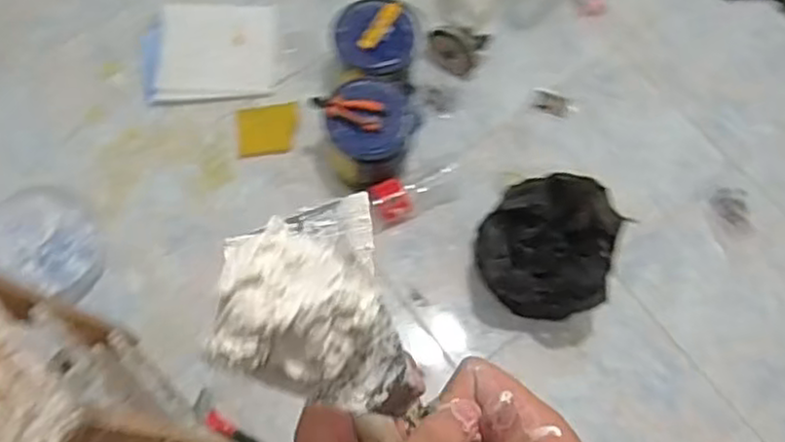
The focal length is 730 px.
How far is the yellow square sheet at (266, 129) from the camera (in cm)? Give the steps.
Endpoints: (236, 123), (298, 123)
Physical size ~ 14.0 cm
Apparent size = 298 - 236 = 62 px
Distance = focal length * physical size / apparent size = 730 * 14.0 / 62 = 164.8 cm
